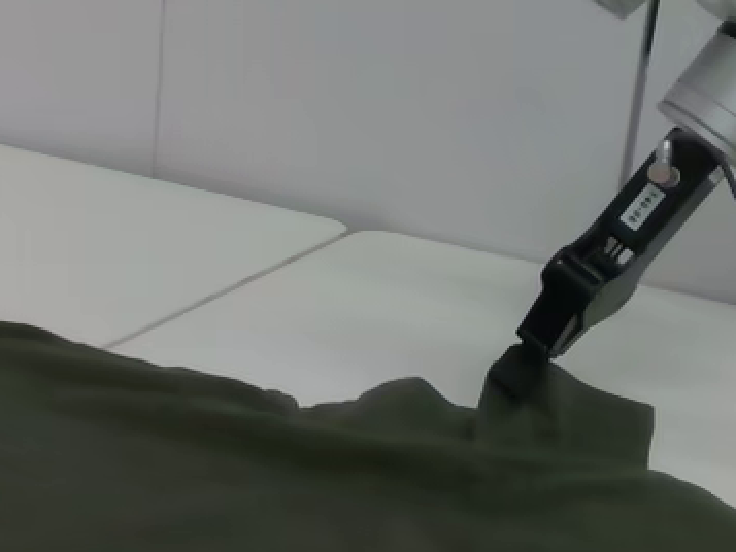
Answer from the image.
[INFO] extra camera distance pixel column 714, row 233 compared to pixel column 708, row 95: 30 centimeters.
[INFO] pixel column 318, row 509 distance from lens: 50 centimeters.
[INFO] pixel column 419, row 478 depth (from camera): 52 centimeters.
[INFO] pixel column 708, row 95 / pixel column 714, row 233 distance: 31 centimeters.
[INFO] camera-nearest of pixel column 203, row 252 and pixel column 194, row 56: Pixel column 203, row 252.
